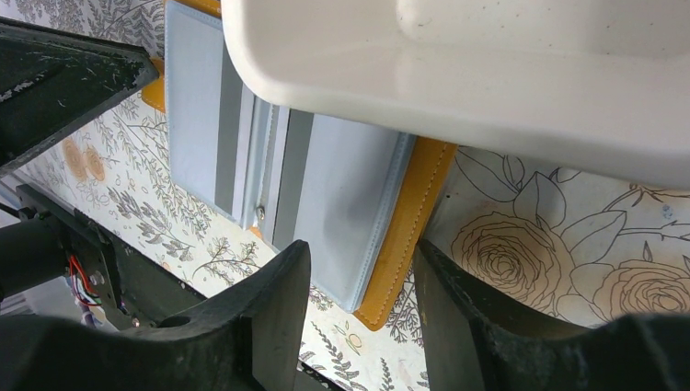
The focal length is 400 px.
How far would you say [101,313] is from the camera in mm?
432

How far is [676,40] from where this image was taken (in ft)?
0.280

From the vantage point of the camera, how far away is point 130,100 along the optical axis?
25.4 centimetres

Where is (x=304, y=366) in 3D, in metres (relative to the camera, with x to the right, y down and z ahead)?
(-0.023, 0.098, 0.227)

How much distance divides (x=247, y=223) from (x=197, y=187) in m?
0.038

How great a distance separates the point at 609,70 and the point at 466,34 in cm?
3.9

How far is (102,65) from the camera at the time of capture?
18.4 centimetres

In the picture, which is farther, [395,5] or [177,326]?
[395,5]

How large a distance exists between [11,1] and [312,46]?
0.353 meters

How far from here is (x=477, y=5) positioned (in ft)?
0.357

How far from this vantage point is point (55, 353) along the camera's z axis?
0.034 metres

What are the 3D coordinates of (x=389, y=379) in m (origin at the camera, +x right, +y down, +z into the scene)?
(0.021, 0.087, 0.186)

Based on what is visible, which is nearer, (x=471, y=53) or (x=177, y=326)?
(x=177, y=326)

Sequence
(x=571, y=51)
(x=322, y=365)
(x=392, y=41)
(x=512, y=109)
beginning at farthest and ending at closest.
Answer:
(x=322, y=365)
(x=392, y=41)
(x=571, y=51)
(x=512, y=109)

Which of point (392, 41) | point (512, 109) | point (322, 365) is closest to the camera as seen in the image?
point (512, 109)

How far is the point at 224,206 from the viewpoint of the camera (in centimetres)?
20.5

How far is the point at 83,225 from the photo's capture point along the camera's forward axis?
374mm

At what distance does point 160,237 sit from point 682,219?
0.956ft

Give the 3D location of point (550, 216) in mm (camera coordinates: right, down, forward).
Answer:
(63, 6, 118)

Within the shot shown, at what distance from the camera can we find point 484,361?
0.061 meters

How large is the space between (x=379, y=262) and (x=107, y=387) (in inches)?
4.73

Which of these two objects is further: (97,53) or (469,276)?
(97,53)
